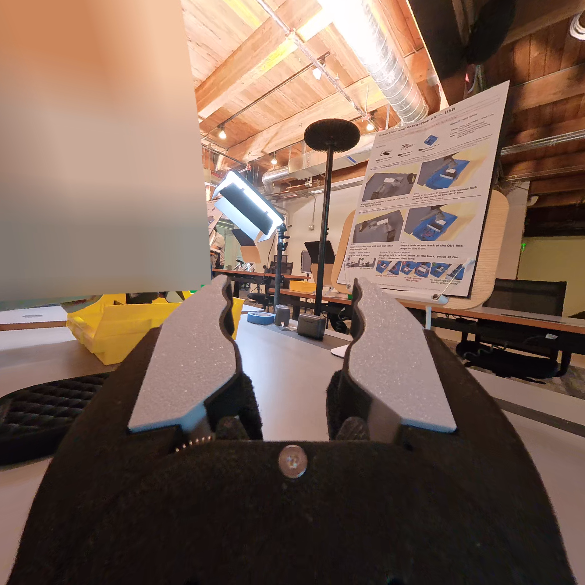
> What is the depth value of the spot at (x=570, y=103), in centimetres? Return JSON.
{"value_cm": 326.3}
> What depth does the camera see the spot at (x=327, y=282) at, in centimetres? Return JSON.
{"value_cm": 229.0}
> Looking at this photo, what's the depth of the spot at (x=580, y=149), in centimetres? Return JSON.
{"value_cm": 415.8}
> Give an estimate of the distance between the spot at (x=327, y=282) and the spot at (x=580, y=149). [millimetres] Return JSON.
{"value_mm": 5451}
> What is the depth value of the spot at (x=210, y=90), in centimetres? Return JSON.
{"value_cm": 327.7}
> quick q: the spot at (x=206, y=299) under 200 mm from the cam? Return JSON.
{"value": true}
